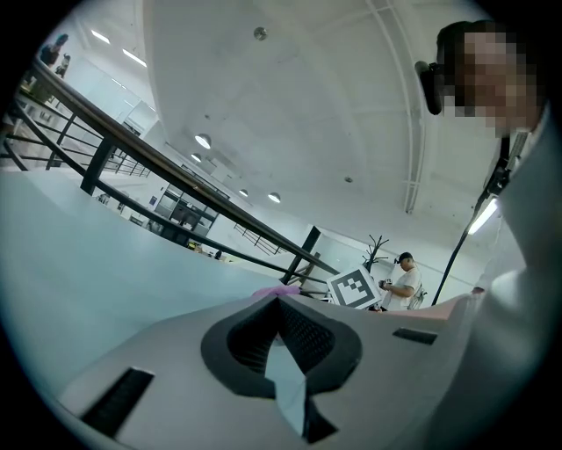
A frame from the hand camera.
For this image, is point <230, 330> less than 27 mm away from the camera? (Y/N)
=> N
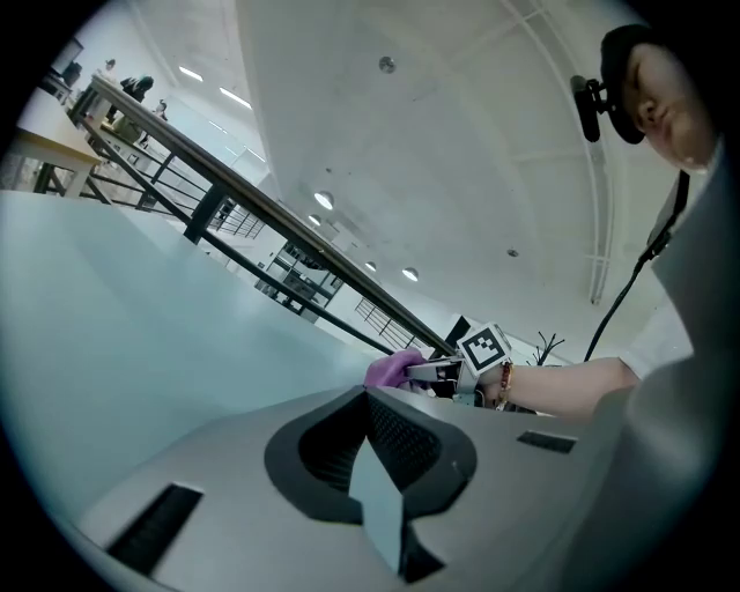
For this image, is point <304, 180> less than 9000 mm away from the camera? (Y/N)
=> Y
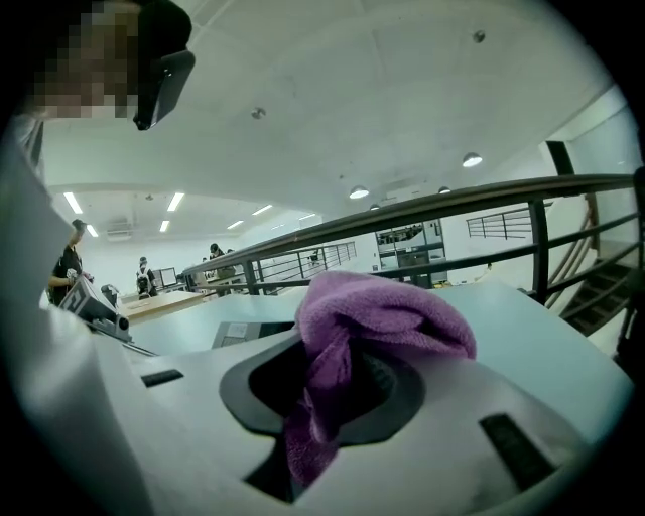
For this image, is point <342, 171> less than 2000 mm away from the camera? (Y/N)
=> N
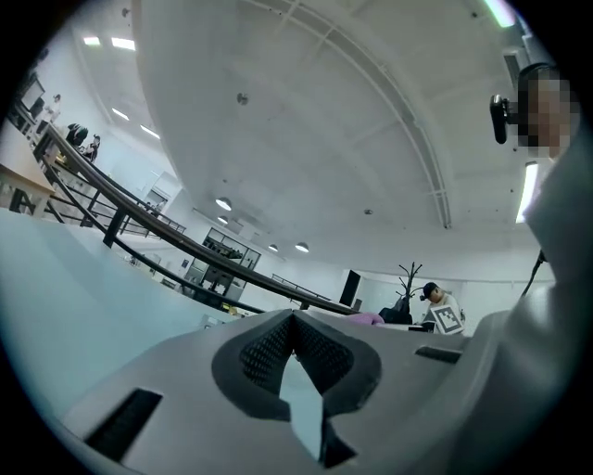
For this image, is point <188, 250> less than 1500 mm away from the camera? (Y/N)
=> Y
